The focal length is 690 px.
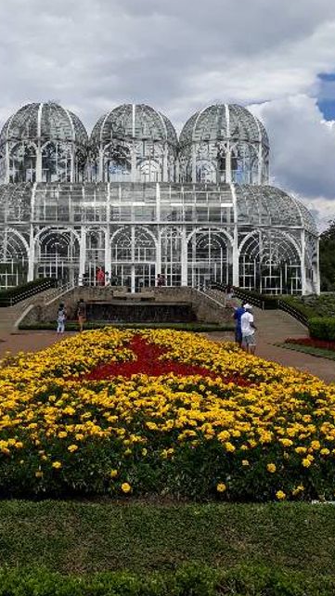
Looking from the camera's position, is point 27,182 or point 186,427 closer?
point 186,427

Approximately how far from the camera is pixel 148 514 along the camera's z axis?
5.81 m

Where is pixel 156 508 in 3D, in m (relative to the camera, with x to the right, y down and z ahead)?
(-0.10, 1.76, 6.02)

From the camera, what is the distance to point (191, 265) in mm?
43916

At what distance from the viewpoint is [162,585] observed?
4.31m

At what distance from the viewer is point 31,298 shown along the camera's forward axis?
1399 inches

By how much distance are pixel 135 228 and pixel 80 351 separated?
100 feet

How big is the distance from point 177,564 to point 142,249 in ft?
130

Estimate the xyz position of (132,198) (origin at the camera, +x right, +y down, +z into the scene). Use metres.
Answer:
(-2.26, -6.42, 43.85)

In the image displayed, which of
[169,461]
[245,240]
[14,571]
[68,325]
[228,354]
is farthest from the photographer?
[245,240]

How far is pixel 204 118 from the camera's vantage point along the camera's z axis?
171 ft

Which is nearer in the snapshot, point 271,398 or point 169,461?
point 169,461

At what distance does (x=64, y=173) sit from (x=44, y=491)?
157 feet

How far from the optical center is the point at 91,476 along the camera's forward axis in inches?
259

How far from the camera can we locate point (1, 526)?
549cm

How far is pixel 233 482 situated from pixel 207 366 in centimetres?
580

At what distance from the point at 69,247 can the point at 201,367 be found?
3321 centimetres

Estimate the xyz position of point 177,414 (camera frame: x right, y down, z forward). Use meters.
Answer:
(0.11, 1.27, 7.75)

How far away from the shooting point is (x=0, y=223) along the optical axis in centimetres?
4290

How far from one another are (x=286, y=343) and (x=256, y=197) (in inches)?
928

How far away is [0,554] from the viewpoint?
4.97 metres

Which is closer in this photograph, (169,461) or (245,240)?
(169,461)

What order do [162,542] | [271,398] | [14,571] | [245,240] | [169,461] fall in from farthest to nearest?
1. [245,240]
2. [271,398]
3. [169,461]
4. [162,542]
5. [14,571]
